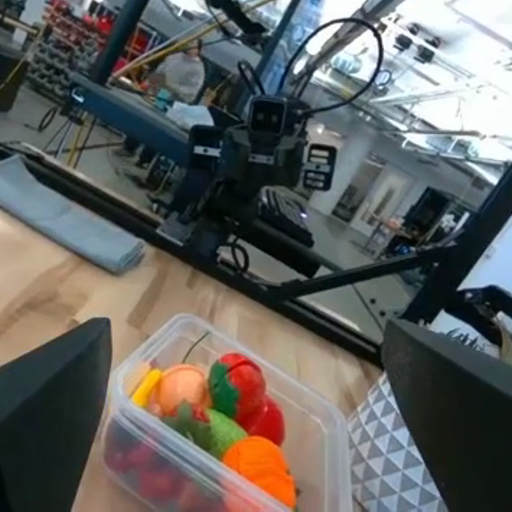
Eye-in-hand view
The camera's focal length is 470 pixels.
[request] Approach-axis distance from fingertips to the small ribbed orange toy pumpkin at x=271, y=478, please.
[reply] Looking down the gripper's axis, the fingertips are behind the small ribbed orange toy pumpkin at x=271, y=478 by 12.5 centimetres.
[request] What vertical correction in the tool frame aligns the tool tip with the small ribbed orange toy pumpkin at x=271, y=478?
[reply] In the wrist camera image, the vertical offset of the small ribbed orange toy pumpkin at x=271, y=478 from the gripper's pointing line is 16.9 centimetres down.
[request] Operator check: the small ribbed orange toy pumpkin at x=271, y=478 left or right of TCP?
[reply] Measured against the claw, the small ribbed orange toy pumpkin at x=271, y=478 lies right.
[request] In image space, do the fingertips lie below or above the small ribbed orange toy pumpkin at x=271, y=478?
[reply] The fingertips appear above the small ribbed orange toy pumpkin at x=271, y=478 in the shot.
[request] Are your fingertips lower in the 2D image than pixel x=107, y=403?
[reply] No.
